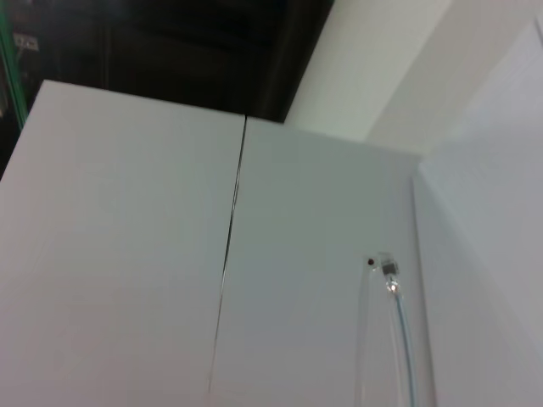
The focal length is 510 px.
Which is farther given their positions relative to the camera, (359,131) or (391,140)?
(359,131)

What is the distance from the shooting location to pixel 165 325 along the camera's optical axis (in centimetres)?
79.3

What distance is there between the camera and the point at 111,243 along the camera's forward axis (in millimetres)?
844

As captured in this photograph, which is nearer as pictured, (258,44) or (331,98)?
(331,98)

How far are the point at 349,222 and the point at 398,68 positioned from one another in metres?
1.036

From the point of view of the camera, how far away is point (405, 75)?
172.7 cm

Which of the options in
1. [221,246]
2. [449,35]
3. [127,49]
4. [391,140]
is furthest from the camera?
[127,49]

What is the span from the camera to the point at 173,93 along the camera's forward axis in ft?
13.124

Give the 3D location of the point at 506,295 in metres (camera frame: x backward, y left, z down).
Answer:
(-0.679, -0.300, 0.119)

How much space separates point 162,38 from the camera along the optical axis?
11.729 feet

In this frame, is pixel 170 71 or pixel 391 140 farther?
pixel 170 71

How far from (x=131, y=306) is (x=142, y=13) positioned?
3.058 meters

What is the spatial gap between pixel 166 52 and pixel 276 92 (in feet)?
2.727

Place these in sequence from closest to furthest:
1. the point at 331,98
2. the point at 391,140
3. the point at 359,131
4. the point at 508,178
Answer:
the point at 508,178
the point at 391,140
the point at 359,131
the point at 331,98

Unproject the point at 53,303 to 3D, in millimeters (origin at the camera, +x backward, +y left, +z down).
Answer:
(-779, 337, 148)

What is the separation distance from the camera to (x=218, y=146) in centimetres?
97.7

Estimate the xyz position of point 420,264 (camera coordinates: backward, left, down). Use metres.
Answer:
(-0.934, -0.259, 0.108)

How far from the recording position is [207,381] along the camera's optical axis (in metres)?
0.763

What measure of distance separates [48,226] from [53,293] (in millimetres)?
117

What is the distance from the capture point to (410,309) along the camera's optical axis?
88.5 centimetres

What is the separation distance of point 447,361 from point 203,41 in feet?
10.684

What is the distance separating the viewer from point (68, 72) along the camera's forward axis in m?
3.692

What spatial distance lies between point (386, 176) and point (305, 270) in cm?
27.2
